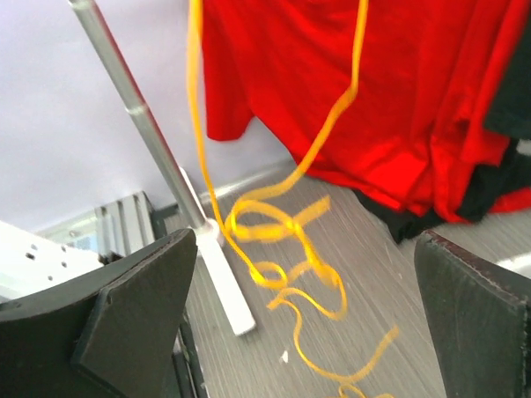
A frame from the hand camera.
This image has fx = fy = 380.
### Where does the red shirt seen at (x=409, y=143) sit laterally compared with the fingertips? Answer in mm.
right 147mm

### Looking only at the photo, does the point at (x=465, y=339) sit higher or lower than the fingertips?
lower

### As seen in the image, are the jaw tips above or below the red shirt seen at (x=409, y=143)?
below

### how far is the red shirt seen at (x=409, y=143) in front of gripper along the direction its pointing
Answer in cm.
around 32.1cm

